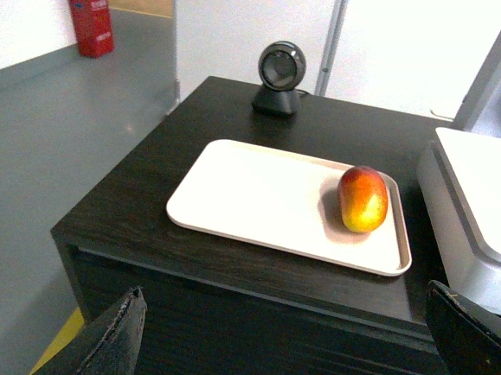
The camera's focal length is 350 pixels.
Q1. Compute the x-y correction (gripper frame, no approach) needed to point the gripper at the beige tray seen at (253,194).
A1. Left: 0.5 cm, down: 15.5 cm

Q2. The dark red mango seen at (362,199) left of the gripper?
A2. No

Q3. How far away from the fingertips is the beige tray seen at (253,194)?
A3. Around 39.4 cm

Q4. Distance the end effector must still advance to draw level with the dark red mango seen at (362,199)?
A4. Around 30.1 cm

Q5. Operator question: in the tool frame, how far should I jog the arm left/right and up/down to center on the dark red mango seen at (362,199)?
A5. Right: 12.8 cm, down: 13.1 cm

